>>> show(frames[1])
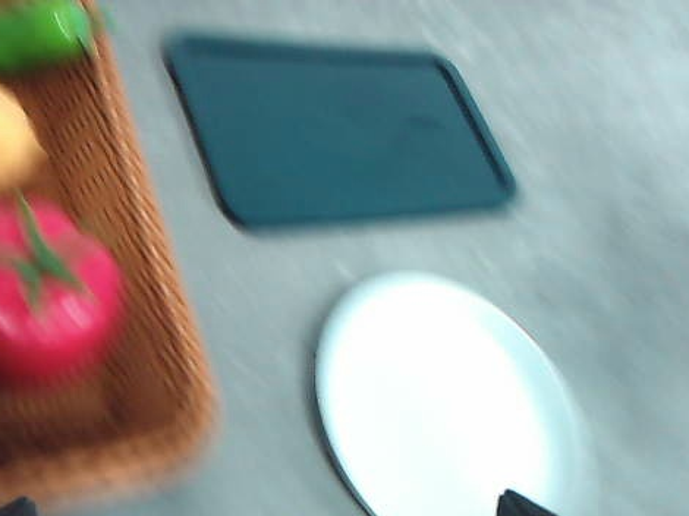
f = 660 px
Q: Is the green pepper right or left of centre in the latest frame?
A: left
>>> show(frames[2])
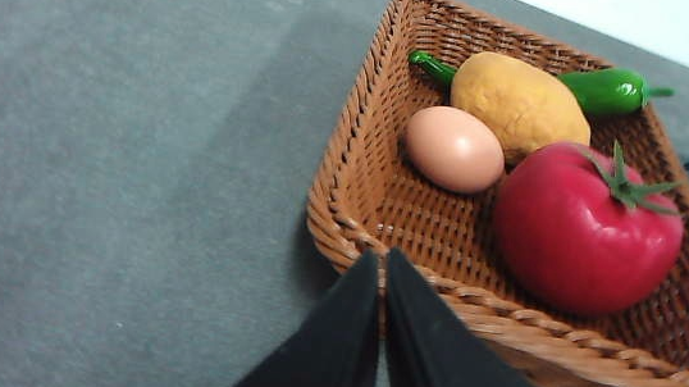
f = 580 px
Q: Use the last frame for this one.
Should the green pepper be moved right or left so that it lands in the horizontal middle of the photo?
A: left
